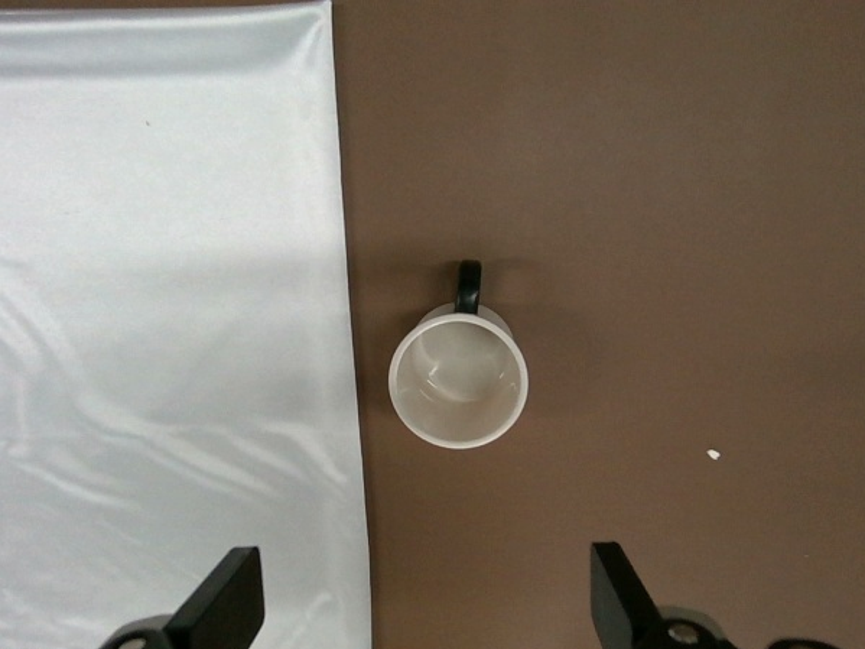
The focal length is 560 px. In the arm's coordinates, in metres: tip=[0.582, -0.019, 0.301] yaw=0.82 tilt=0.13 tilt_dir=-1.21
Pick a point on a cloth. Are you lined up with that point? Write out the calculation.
Cloth: at (159, 318)
Going straight down, the gripper lands at: (469, 337)
Error right in the image ≈ -0.260 m
Error up in the image ≈ 0.016 m
Image right, in the arm's axes = (cos(yaw), sin(yaw)) = (cos(0.82), sin(0.82)) = (0.682, 0.731)
Image up, in the arm's axes = (-sin(yaw), cos(yaw)) = (-0.731, 0.682)
Move = error right × image right + error up × image up = -0.260 × (0.682, 0.731) + 0.016 × (-0.731, 0.682) = (-0.189, -0.179) m
New position = tip + move = (0.582, -0.019) + (-0.189, -0.179) = (0.393, -0.198) m
Distance to move = √((-0.189)² + (-0.179)²) = 0.260 m
Lined up (within 0.02 m)? 0.260 ≥ 0.02, so no
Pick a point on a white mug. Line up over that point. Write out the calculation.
White mug: at (457, 382)
Going straight down, the gripper lands at: (469, 337)
Error right in the image ≈ -0.011 m
Error up in the image ≈ -0.039 m
Image right, in the arm's axes = (cos(yaw), sin(yaw)) = (cos(0.82), sin(0.82)) = (0.682, 0.731)
Image up, in the arm's axes = (-sin(yaw), cos(yaw)) = (-0.731, 0.682)
Move = error right × image right + error up × image up = -0.011 × (0.682, 0.731) + (-0.039) × (-0.731, 0.682) = (0.021, -0.035) m
New position = tip + move = (0.582, -0.019) + (0.021, -0.035) = (0.603, -0.054) m
Distance to move = √(0.021² + (-0.035)²) = 0.041 m
Lined up before the move (within 0.02 m)? 0.041 ≥ 0.02, so no
